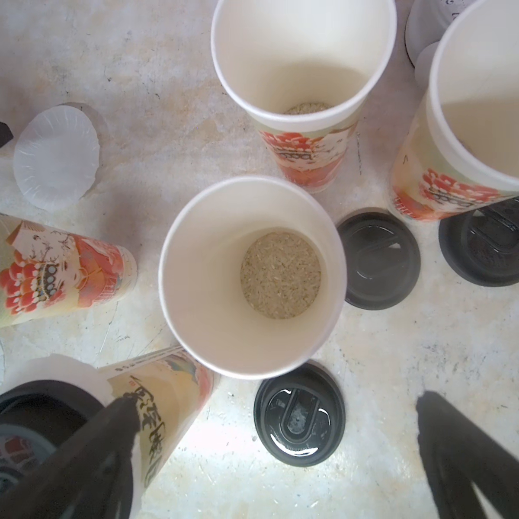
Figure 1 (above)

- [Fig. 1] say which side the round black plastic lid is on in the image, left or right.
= right
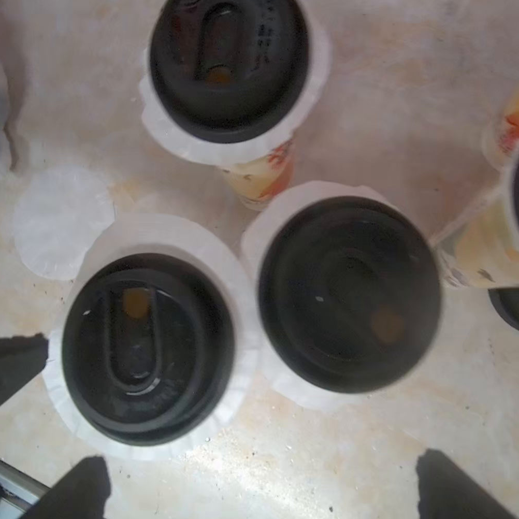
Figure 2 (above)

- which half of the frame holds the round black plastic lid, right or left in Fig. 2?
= left
